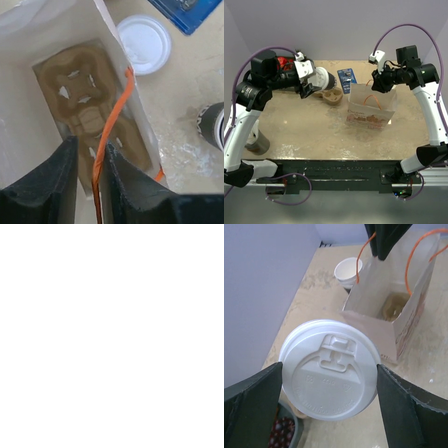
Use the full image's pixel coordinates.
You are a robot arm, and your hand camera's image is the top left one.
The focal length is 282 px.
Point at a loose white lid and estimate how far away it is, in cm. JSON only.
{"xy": [143, 42], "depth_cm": 43.8}
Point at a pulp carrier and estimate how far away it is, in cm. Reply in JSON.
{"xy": [88, 100], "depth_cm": 38.9}
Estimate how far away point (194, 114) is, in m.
0.46
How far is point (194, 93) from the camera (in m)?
0.46
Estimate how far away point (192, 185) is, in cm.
46.2
